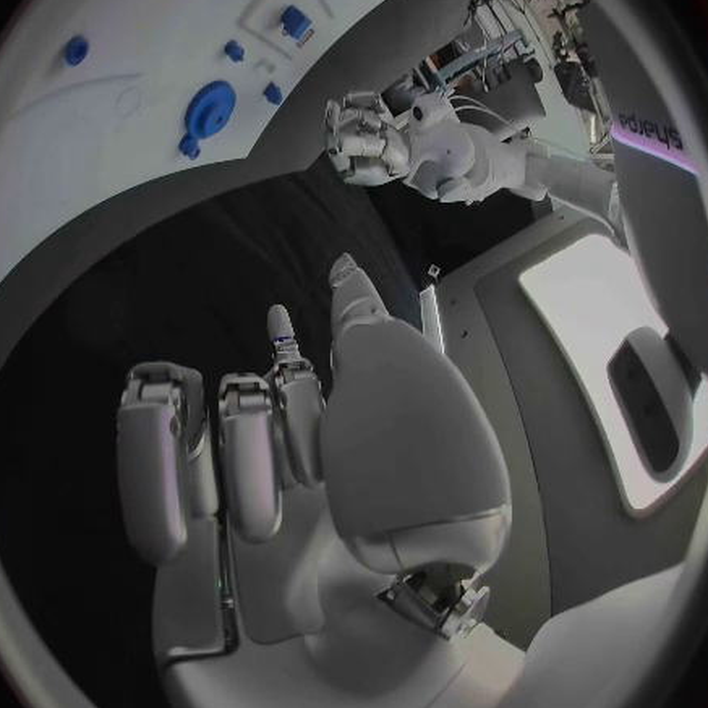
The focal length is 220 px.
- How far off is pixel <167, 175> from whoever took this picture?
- 17.7cm
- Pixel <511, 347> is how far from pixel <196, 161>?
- 224.8cm
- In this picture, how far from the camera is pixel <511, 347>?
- 172.1cm
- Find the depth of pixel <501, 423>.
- 148.9cm
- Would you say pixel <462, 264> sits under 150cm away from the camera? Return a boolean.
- false
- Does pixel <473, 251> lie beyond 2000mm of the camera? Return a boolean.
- true
